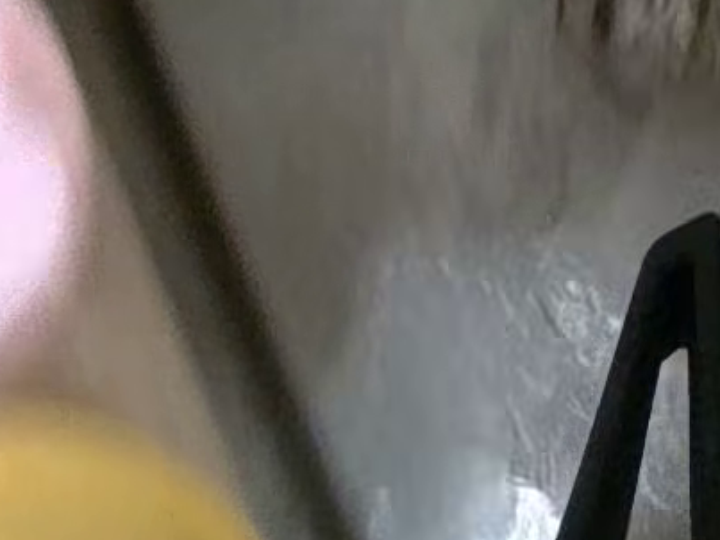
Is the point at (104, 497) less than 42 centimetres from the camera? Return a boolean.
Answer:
True
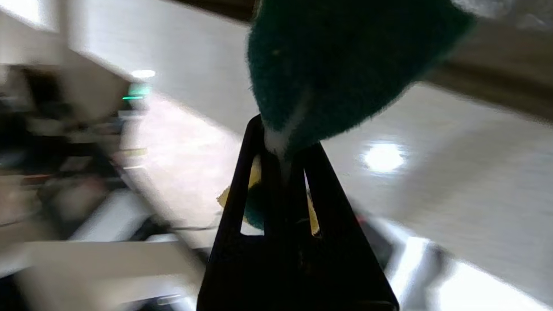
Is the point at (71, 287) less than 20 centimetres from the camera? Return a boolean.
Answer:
False
